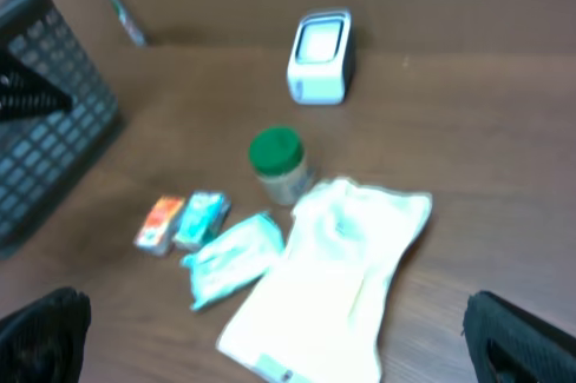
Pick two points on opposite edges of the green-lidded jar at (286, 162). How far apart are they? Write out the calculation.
Actual span ≈ 6.2 cm
Endpoints: (258, 177), (304, 154)
Span in pixels = √((304 − 258)² + (177 − 154)²) = 51 px
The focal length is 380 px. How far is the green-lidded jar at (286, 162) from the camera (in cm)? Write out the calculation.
Depth = focal length × actual span ÷ span in pixels = 380 × 6.2 ÷ 51 = 46.2 cm
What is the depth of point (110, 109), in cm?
71.4
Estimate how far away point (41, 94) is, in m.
0.347
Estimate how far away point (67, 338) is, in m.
0.086
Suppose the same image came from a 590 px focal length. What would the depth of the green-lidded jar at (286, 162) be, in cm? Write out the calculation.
Depth = focal length × actual span ÷ span in pixels = 590 × 6.2 ÷ 51 = 71.7 cm
